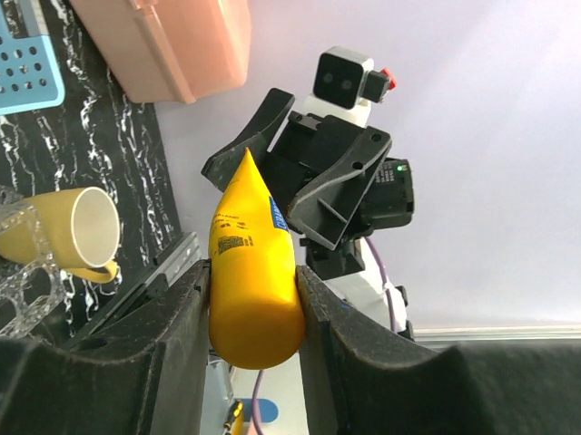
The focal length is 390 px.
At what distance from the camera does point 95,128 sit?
0.57 m

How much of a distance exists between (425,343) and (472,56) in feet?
1.98

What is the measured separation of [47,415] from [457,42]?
33.11 inches

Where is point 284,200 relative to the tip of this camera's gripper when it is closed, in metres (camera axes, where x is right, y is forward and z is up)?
(0.009, 0.175, 0.033)

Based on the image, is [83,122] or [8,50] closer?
[8,50]

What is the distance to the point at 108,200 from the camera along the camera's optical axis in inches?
15.88

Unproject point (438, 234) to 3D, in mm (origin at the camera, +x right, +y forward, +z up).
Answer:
(312, 857, -36)

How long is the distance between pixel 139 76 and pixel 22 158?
26.0 centimetres

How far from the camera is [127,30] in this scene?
54.5 cm

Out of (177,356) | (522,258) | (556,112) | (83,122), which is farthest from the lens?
(522,258)

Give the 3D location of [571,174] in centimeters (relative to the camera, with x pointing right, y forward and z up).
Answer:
(53.7, 79.1, 8.2)

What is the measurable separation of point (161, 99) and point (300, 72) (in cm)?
28.1

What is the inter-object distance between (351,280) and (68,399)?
0.45m

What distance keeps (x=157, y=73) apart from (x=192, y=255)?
42.6cm

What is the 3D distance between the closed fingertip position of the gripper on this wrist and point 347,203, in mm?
174

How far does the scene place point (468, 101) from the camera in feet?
2.51

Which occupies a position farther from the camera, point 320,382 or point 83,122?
point 83,122

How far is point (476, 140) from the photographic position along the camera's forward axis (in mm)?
787

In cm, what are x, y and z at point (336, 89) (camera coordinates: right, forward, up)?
(3.9, 34.4, 11.1)

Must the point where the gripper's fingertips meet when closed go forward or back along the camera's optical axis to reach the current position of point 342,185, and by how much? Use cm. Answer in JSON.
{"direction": "forward", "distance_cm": 15.7}

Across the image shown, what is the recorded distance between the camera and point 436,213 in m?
0.84

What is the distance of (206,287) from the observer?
0.12m

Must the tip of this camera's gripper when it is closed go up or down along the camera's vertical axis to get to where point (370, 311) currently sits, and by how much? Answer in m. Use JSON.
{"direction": "down", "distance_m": 0.106}

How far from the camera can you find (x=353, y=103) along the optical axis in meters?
0.34

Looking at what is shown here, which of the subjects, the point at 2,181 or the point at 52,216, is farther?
the point at 2,181

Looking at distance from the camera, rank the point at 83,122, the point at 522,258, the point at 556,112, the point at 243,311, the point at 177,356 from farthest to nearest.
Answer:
the point at 522,258
the point at 556,112
the point at 83,122
the point at 243,311
the point at 177,356

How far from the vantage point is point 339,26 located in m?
0.75
